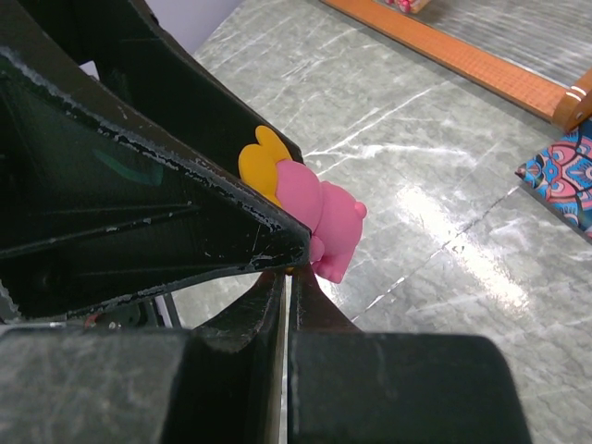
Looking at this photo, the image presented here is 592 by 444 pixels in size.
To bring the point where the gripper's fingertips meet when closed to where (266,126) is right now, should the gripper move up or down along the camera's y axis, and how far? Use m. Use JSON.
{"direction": "up", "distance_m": 0.058}

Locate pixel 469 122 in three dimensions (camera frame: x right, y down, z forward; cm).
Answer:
(13.6, -8.0, 29.5)

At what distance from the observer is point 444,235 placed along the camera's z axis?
27.2 centimetres

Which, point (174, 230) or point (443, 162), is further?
point (443, 162)

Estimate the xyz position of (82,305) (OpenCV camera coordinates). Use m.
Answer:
(-0.061, 0.024, 0.100)

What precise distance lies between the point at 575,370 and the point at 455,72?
0.802ft

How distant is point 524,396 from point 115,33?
275mm

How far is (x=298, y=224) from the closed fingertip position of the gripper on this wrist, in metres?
0.042

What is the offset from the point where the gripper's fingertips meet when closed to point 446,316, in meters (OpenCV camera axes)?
(0.105, 0.049, 0.102)

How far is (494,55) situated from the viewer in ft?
0.915

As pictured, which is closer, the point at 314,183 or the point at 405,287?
the point at 314,183

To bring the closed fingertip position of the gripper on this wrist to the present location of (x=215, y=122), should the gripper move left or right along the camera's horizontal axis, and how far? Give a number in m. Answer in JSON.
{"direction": "left", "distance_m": 0.030}

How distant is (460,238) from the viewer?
0.265 meters

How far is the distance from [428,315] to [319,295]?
18.4cm

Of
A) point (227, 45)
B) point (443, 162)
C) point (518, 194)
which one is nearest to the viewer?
point (518, 194)

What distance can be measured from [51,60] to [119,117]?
0.016 metres

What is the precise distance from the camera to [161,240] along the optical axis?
102mm

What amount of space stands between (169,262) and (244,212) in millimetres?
28

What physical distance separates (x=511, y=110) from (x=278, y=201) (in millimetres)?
240

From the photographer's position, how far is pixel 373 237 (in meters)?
0.301

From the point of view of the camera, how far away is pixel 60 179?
0.088 metres

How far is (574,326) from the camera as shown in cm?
21.3

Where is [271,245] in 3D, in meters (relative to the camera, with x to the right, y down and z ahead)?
(-0.009, 0.008, 0.110)

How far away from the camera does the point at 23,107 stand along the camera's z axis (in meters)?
0.077

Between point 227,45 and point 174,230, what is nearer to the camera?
point 174,230

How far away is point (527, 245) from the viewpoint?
241mm

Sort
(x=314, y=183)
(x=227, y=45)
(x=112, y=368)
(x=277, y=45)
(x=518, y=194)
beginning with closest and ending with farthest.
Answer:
(x=112, y=368), (x=314, y=183), (x=518, y=194), (x=277, y=45), (x=227, y=45)
